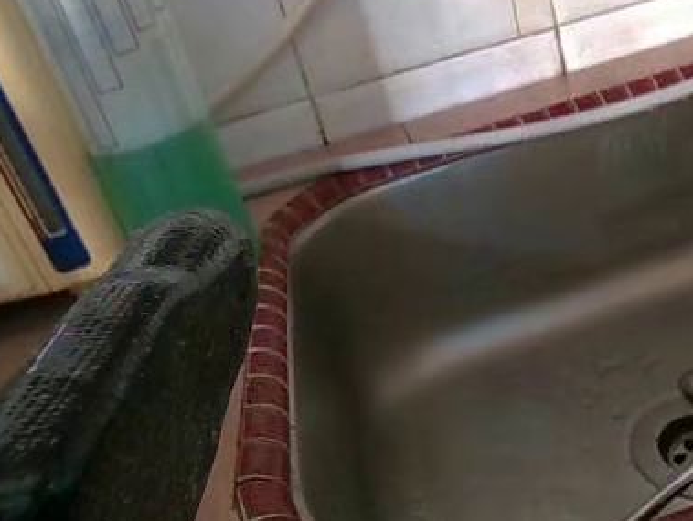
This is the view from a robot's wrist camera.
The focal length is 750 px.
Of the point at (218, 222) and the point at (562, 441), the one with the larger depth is the point at (562, 441).
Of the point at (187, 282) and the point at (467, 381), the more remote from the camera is the point at (467, 381).
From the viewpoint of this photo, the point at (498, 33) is 0.531 meters away.
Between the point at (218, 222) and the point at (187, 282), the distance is 0.017 meters.
